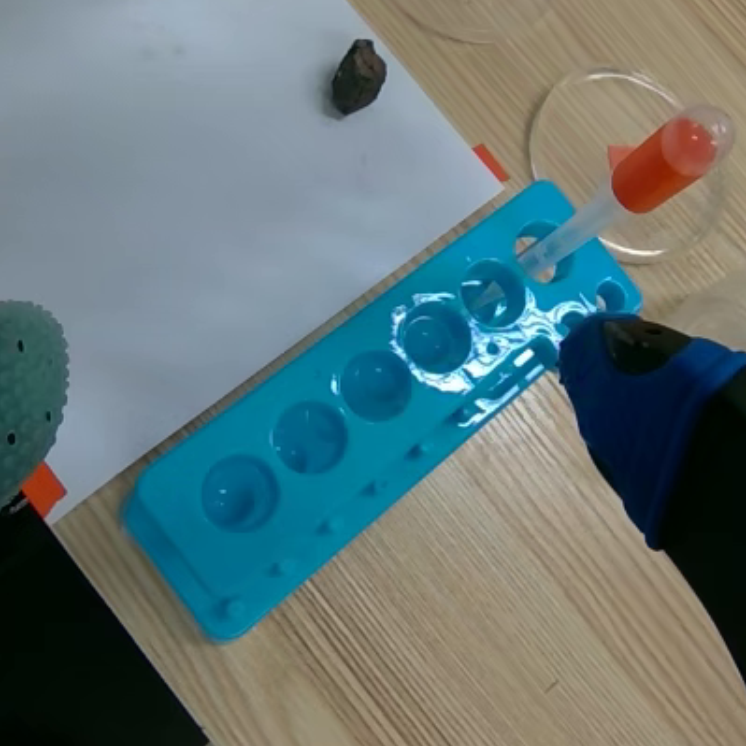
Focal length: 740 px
How big is the blue rack along its longest side in millimeters? Digits only.
143

Need depth of the blue rack from the camera. Give it in millimeters. Digits only.
197

